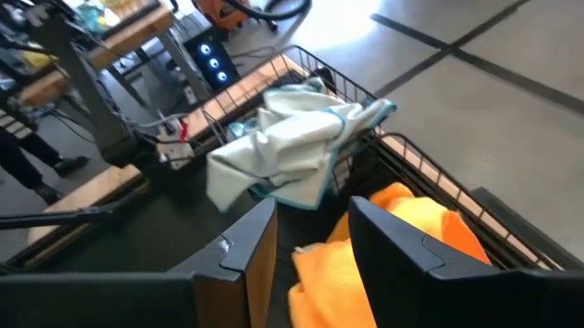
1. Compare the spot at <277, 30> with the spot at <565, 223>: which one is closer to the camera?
The spot at <565, 223>.
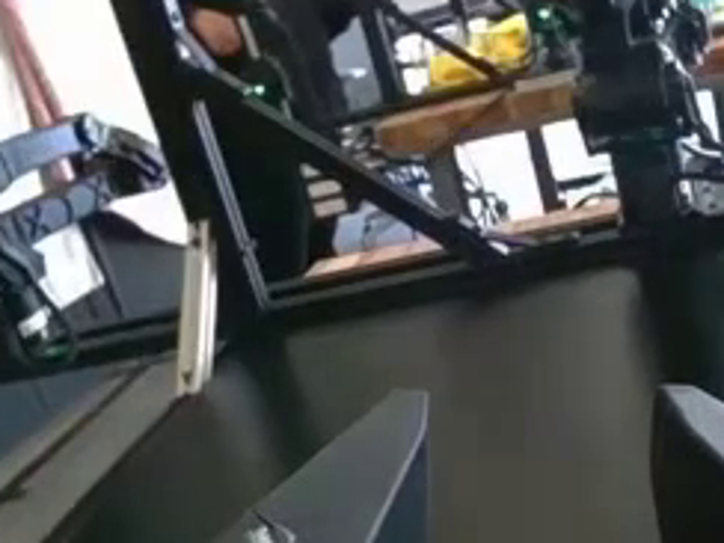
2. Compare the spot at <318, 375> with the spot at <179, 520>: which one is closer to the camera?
The spot at <179, 520>.
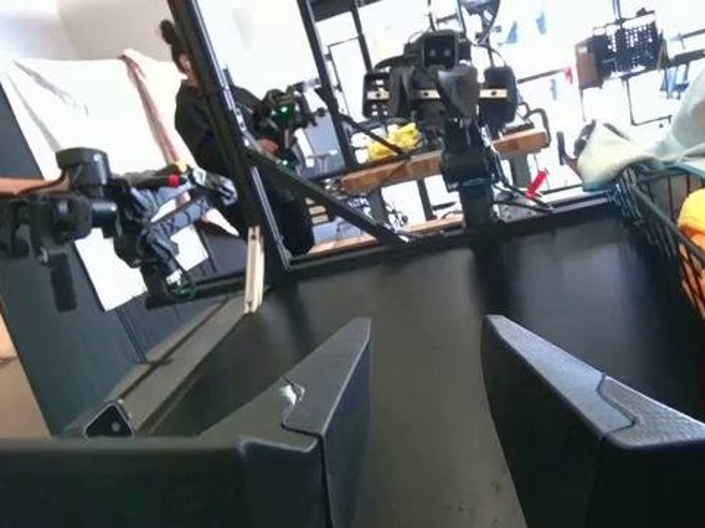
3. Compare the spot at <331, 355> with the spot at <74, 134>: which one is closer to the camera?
The spot at <331, 355>.
